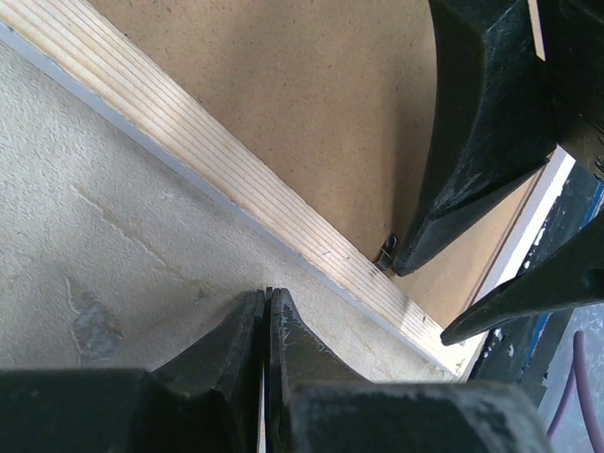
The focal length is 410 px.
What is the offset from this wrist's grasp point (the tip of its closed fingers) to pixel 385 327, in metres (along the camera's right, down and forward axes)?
(0.049, 0.018, 0.030)

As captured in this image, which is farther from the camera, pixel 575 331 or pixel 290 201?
pixel 575 331

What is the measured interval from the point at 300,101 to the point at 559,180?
7.67 inches

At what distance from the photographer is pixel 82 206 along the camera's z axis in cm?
10.8

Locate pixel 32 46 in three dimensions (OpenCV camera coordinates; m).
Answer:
(-0.059, -0.040, 0.087)

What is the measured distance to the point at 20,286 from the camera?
0.338 ft

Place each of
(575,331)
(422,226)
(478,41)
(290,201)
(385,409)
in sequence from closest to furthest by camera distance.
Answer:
(385,409)
(478,41)
(290,201)
(422,226)
(575,331)

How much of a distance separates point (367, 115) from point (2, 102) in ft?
0.364

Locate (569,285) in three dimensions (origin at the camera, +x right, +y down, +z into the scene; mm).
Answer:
(67, 15, 103)

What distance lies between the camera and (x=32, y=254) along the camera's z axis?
0.103m

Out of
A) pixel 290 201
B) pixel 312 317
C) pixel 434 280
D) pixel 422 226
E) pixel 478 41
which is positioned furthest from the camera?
pixel 434 280

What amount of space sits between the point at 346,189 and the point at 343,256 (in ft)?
0.083

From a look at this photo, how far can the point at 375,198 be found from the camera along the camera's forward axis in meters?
0.163

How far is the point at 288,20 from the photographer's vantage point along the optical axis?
0.121 m

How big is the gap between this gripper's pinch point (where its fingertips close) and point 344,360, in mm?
66

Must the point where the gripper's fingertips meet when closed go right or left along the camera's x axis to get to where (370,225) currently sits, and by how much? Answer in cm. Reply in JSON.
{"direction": "right", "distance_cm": 4.0}

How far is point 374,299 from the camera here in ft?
0.533

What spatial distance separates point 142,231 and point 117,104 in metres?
0.039

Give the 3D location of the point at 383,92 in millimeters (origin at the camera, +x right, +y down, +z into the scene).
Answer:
(30, -50, 152)

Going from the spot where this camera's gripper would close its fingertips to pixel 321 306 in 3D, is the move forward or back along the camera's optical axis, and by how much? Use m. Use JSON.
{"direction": "forward", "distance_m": 0.025}

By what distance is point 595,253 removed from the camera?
9.0cm

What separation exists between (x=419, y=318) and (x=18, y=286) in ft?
0.508

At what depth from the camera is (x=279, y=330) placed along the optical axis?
0.100 meters

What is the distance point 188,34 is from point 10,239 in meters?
0.069

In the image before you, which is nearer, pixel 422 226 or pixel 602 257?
pixel 602 257

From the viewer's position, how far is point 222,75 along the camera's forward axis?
0.370 ft

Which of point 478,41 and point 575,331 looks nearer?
point 478,41
